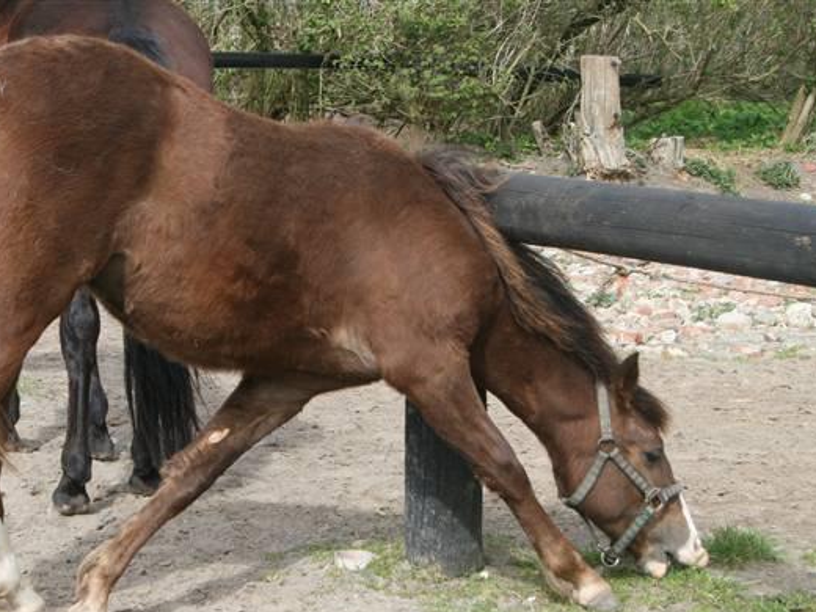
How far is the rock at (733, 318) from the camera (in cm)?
868.8
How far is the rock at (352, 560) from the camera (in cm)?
509.8
